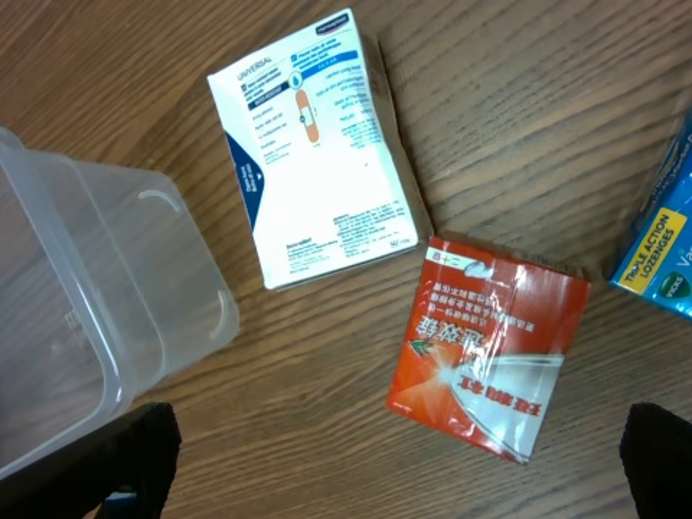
What forward distance along the gripper's pointing direction separates the fingertips from the white box at [338, 216], in millimeters?
Answer:
128 millimeters forward.
Fingertips: closer than 200 millimeters to the red packet at [499, 307]?
Answer:
Yes.
Before approaching the white box at [338, 216], how far must I move horizontally and vertically to be lined up, in millimeters?
Answer:
Roughly 26 millimeters left and 0 millimeters up.
